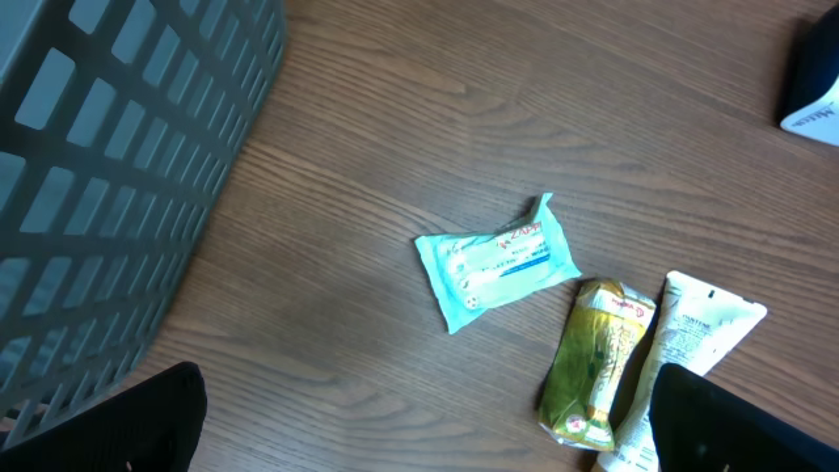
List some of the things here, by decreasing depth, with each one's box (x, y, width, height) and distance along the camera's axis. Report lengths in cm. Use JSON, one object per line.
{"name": "white tube", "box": [593, 271, 174, 201], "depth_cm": 35.7}
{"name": "light blue tissue packet", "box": [416, 193, 165, 141], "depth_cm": 35.1}
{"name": "green plastic packet", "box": [539, 279, 116, 172], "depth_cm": 34.1}
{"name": "gray plastic basket", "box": [0, 0, 284, 448], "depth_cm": 18.5}

